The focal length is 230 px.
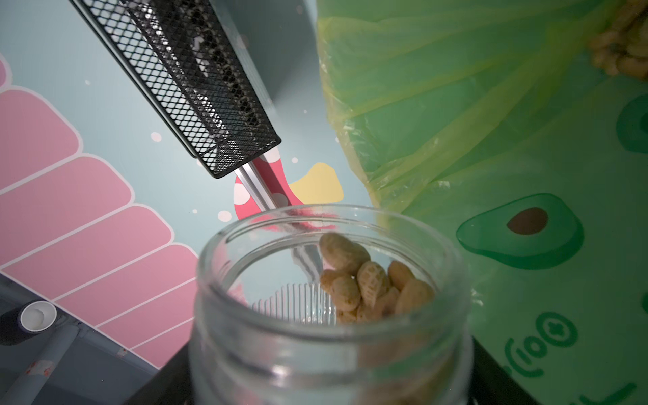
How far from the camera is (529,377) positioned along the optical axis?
104 millimetres

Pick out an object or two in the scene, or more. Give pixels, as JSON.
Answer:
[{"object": "clear jar", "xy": [329, 316]}]

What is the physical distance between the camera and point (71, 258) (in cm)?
45.0

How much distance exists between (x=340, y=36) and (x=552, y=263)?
6.24 inches

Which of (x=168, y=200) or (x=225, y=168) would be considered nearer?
(x=225, y=168)

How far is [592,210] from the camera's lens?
116 millimetres

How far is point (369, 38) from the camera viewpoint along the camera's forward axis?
0.414 feet

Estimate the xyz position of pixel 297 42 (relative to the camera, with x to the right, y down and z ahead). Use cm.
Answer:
(-4.8, -23.1, 36.1)

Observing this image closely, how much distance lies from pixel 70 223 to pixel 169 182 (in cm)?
19.4

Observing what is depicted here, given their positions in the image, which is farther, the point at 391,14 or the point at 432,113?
the point at 432,113

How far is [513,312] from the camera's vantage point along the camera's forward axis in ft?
0.382

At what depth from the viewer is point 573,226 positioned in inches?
4.62

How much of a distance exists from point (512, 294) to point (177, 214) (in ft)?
1.726

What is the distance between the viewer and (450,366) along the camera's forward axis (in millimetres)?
67

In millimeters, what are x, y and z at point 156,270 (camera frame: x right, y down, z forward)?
(-381, 155, 505)

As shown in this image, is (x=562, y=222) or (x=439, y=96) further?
(x=439, y=96)

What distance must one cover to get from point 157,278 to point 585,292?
665 millimetres

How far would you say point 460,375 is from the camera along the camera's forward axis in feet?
0.230
